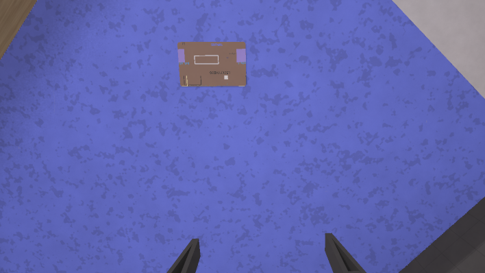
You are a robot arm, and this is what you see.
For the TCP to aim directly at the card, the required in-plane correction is 5.9 centimeters left and 8.8 centimeters up.
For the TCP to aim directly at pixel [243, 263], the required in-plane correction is 2.3 centimeters left and 20.1 centimeters down.
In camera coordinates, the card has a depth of 38.9 centimeters.
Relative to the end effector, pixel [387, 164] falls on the right.
